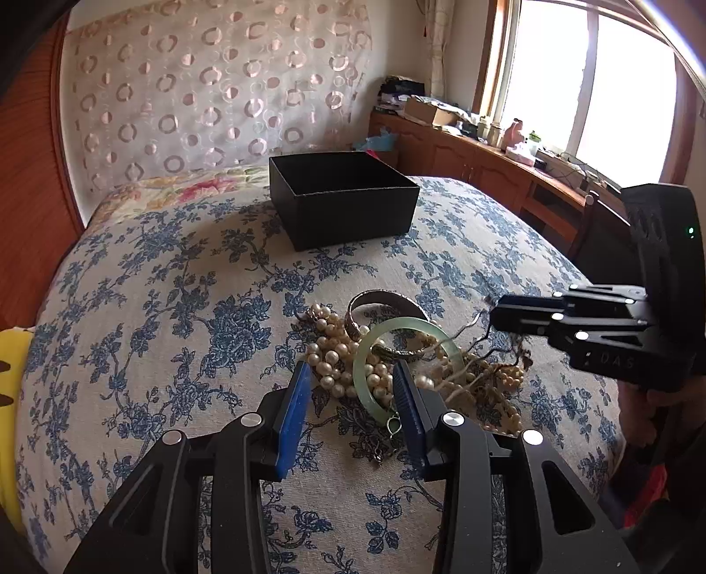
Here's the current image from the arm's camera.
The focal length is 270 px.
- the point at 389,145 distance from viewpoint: 1722 mm
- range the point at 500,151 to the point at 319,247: 1567 mm
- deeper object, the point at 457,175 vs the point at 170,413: the point at 457,175
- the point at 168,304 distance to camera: 182 mm
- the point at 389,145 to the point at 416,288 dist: 1876 mm
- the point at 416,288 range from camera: 225 mm
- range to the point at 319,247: 250 mm
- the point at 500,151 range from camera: 1240 mm
